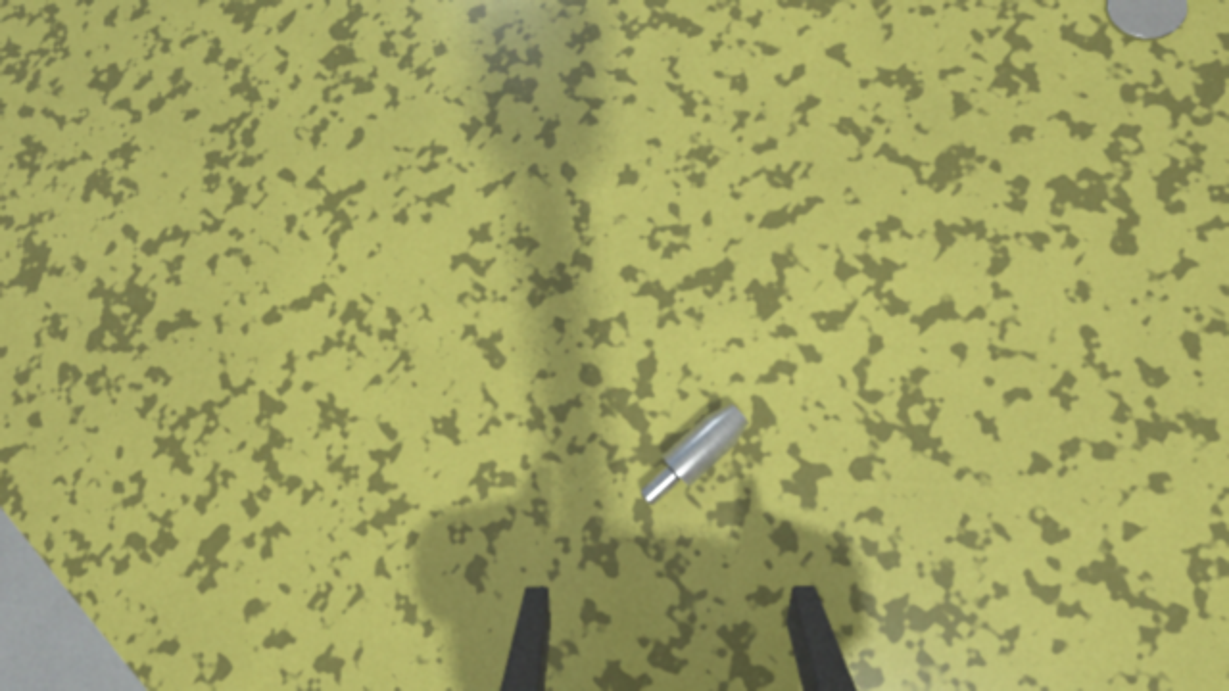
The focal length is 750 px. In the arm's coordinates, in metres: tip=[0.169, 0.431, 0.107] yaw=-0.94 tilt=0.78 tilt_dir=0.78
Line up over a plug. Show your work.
Plug: pixel (698, 452)
Where the gripper would land if it went straight down: (685, 588)
Gap right in the picture ≈ 0.005 m
Gap up in the picture ≈ 0.035 m
Picture right, in the arm's axes = (cos(yaw), sin(yaw)) = (cos(-0.94), sin(-0.94)) = (0.590, -0.808)
Picture up, in the arm's axes = (-sin(yaw), cos(yaw)) = (0.808, 0.590)
Move = gap right × picture right + gap up × picture up = 0.005 × (0.590, -0.808) + 0.035 × (0.808, 0.590) = (0.031, 0.017) m
Target = tip + move = (0.169, 0.431) + (0.031, 0.017) = (0.200, 0.448) m
Length of the move = √(0.031² + 0.017²) = 0.035 m
Lined up to begin with (within 0.02 m)? 0.035 ≥ 0.02, so no
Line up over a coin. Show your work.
Coin: pixel (1145, 18)
Where the gripper would land if it went straight down: (685, 588)
Gap right in the picture ≈ 0.135 m
Gap up in the picture ≈ 0.156 m
Picture right, in the arm's axes = (cos(yaw), sin(yaw)) = (cos(-0.94), sin(-0.94)) = (0.590, -0.808)
Picture up, in the arm's axes = (-sin(yaw), cos(yaw)) = (0.808, 0.590)
Move = gap right × picture right + gap up × picture up = 0.135 × (0.590, -0.808) + 0.156 × (0.808, 0.590) = (0.206, -0.017) m
Target = tip + move = (0.169, 0.431) + (0.206, -0.017) = (0.375, 0.414) m
Length of the move = √(0.206² + (-0.017)²) = 0.207 m
Lined up to begin with (within 0.02 m)? 0.207 ≥ 0.02, so no
